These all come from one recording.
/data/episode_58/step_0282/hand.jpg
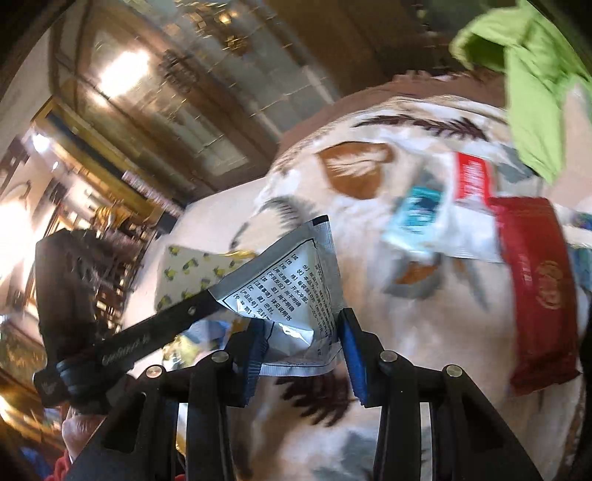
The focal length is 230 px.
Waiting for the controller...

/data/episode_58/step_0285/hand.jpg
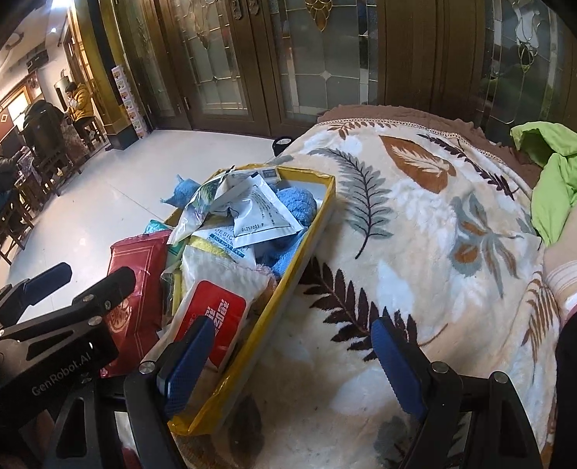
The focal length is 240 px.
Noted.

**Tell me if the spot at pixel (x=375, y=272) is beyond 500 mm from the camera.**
no

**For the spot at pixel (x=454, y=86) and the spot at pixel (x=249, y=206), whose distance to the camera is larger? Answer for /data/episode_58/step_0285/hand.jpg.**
the spot at pixel (x=454, y=86)

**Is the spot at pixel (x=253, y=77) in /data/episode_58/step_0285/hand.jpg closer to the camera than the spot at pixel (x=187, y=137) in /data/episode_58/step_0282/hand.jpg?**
yes

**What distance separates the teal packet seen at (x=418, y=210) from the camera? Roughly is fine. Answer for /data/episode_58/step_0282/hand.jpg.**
approximately 196 mm

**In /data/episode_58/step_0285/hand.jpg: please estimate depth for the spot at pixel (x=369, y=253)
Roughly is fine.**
approximately 250 mm

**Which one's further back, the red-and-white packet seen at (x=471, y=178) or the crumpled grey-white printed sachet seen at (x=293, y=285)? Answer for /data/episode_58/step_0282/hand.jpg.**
the red-and-white packet

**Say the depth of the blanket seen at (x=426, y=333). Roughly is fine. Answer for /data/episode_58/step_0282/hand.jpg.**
approximately 164 mm

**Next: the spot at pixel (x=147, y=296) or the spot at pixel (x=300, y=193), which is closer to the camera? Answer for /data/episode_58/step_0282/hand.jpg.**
the spot at pixel (x=300, y=193)

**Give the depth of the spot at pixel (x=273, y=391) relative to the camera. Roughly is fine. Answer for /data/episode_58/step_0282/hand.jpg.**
approximately 218 mm

